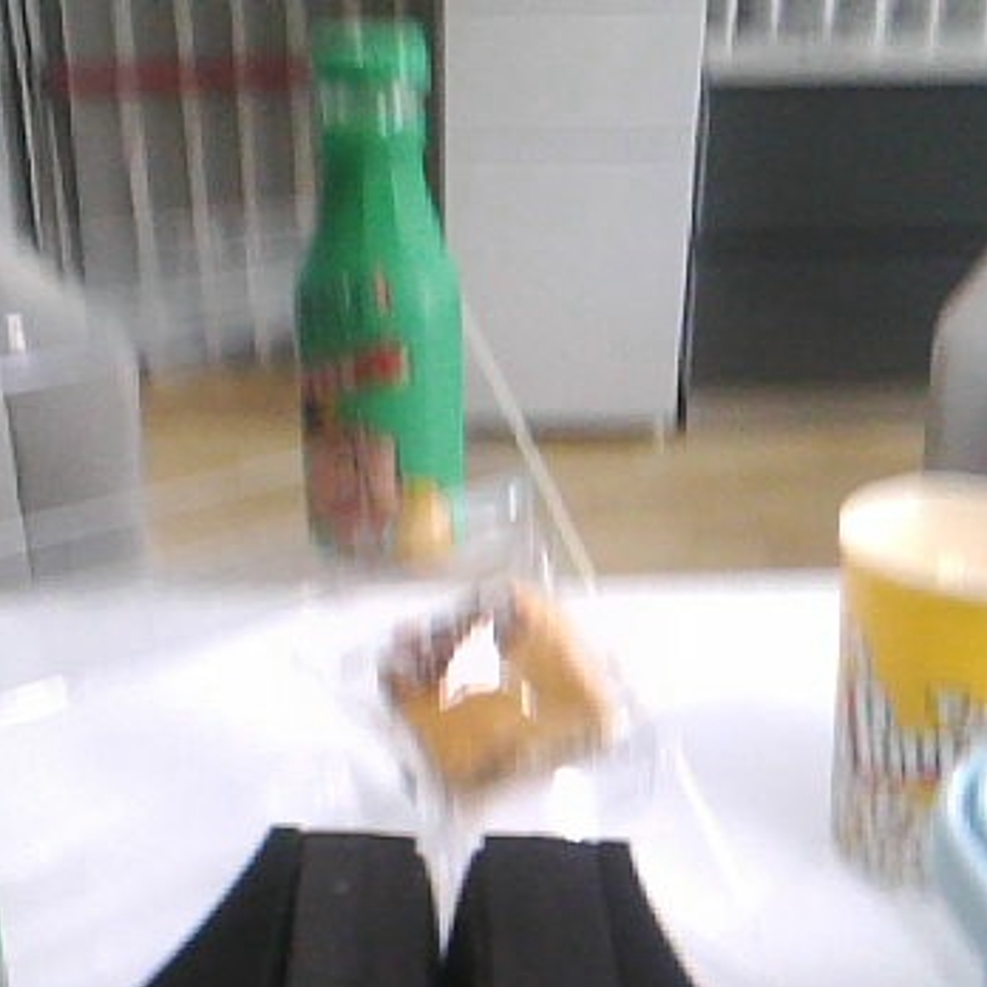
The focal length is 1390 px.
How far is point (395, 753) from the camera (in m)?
0.533
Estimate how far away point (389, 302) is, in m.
0.506
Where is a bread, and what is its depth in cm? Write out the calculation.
Pixel: (500, 696)
Endpoints: (412, 733), (579, 647)
Size in the image = sqrt((579 - 412)**2 + (733 - 647)**2) = 188 px
Physical size ~ 7.3 cm
Distance from the camera = focal length * physical size / size in the image = 1390 * 7.3 / 188 = 54.0 cm
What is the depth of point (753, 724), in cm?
81.8
